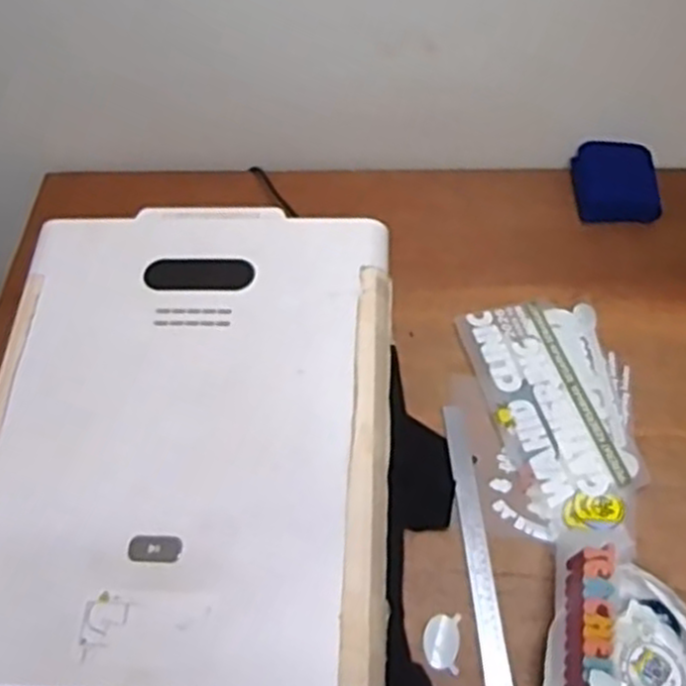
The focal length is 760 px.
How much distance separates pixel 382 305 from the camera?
2.720ft

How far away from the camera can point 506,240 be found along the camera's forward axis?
106.5cm

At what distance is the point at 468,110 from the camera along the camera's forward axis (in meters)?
1.10

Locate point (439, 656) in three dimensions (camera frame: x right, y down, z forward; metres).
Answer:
(0.098, 0.320, 0.772)

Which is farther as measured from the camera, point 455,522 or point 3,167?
point 3,167

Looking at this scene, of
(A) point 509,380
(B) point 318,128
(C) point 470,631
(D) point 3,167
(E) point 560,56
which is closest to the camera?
(C) point 470,631

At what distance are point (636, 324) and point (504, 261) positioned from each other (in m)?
0.19

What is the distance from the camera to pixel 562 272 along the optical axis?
1031 mm

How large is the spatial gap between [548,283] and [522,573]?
1.287ft

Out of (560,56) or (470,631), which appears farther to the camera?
(560,56)

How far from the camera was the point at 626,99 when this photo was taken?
106.3cm

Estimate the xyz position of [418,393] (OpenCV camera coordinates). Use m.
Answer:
(0.093, 0.062, 0.934)

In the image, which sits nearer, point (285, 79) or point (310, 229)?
point (310, 229)

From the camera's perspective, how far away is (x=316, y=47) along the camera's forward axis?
3.452 ft

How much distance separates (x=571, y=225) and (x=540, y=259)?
8.1 centimetres

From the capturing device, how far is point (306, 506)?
69.5 centimetres

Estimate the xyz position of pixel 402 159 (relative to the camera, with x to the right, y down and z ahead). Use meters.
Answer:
(0.091, -0.279, 1.154)

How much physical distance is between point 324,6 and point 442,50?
0.552ft

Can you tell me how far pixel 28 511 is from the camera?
71.1 centimetres

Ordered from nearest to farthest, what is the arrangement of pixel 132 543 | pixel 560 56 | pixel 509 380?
pixel 132 543 → pixel 509 380 → pixel 560 56

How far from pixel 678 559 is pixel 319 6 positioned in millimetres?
807

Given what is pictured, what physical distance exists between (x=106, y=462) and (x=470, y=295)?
0.52 meters

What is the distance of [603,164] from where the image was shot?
3.534 ft
